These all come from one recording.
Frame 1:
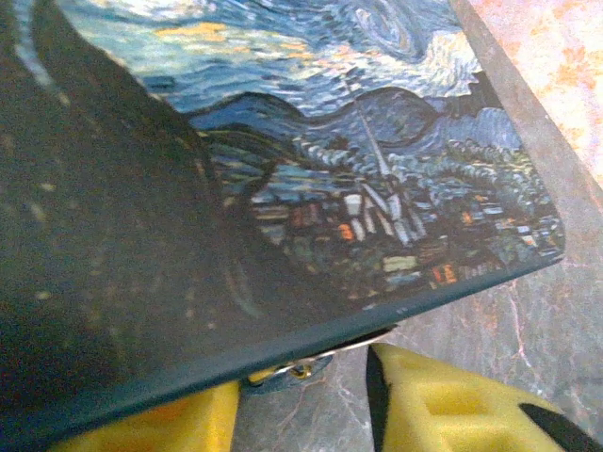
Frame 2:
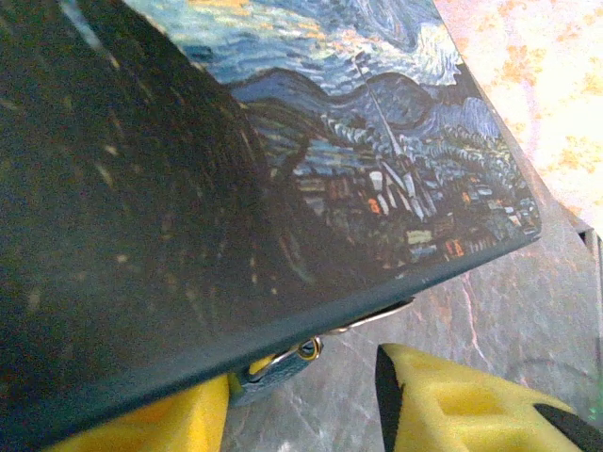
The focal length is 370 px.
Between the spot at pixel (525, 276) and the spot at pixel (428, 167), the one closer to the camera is the spot at pixel (428, 167).
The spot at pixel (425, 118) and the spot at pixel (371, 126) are 0.022 m apart.
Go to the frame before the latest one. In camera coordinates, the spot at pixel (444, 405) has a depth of 0.065 m.
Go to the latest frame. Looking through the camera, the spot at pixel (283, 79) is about 0.063 m away.
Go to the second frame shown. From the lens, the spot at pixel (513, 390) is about 0.065 m away.
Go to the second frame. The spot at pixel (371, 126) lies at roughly 0.073 m from the camera.
